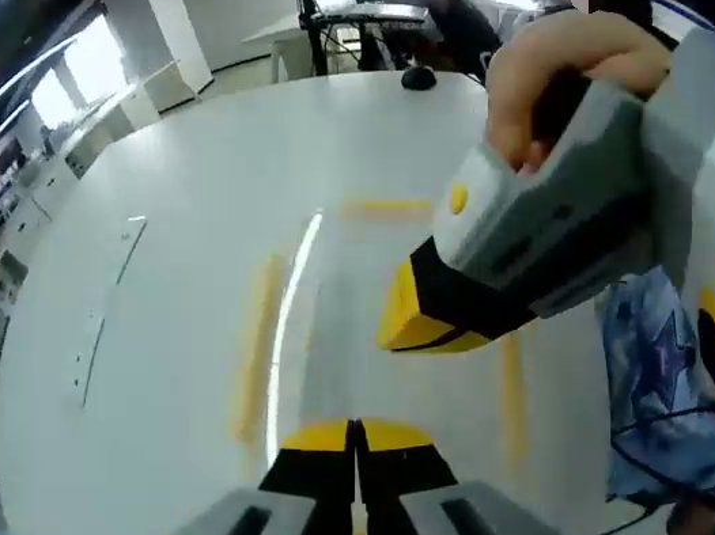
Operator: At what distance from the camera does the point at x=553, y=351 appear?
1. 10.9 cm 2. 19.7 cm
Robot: 2. 19.7 cm
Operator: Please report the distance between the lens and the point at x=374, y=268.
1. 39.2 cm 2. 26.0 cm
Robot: 2. 26.0 cm
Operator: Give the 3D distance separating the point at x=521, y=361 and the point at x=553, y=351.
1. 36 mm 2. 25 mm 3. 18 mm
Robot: 1. 36 mm
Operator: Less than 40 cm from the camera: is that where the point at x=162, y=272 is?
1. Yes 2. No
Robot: 1. Yes
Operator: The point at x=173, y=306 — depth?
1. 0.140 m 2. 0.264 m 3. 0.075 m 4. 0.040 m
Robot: 2. 0.264 m
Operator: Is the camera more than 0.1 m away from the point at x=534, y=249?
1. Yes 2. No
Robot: 2. No
